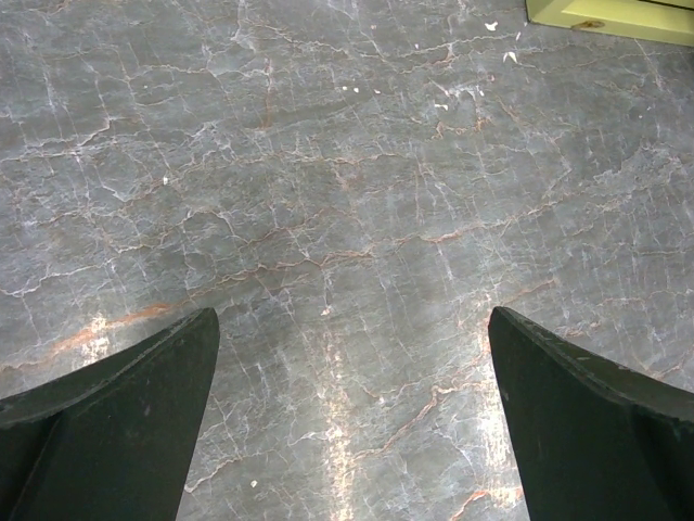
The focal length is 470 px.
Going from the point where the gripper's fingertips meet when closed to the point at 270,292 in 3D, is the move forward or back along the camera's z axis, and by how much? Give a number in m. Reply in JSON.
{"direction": "forward", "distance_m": 0.099}

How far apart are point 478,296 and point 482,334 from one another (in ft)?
0.08

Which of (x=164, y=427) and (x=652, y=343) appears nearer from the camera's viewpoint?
(x=164, y=427)

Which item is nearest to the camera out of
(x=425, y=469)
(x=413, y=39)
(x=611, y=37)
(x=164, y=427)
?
(x=164, y=427)

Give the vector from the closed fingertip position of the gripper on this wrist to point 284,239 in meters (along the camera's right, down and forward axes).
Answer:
(-0.036, -0.030, 0.105)

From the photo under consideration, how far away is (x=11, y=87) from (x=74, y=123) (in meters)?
0.03

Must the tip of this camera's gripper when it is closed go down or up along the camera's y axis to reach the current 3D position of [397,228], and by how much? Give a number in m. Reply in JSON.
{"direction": "up", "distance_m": 0.038}

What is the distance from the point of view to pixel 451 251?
0.29 metres

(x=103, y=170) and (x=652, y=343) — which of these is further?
(x=652, y=343)

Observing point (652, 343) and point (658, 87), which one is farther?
point (658, 87)

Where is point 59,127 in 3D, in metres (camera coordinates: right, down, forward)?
(-0.138, -0.064, 0.226)

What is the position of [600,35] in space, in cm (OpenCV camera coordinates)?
(19.6, -17.4, 35.4)

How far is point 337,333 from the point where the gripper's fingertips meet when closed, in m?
0.11

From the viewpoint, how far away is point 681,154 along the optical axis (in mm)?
368

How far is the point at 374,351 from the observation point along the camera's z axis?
263 millimetres

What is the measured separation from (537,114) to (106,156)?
272 mm

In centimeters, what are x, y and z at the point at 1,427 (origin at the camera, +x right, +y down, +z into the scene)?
(-4.7, 2.2, 6.4)

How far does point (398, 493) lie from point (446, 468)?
32 millimetres

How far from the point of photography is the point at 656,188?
354 millimetres

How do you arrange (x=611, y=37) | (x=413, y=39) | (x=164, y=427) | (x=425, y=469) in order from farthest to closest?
(x=611, y=37)
(x=413, y=39)
(x=425, y=469)
(x=164, y=427)

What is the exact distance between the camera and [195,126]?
24.7 cm

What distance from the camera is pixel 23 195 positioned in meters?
0.22

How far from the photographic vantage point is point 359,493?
0.821ft

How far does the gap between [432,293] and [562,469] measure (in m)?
0.18

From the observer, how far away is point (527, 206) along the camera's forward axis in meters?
0.31

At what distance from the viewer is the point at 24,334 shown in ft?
0.69

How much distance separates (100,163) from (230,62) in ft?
0.29
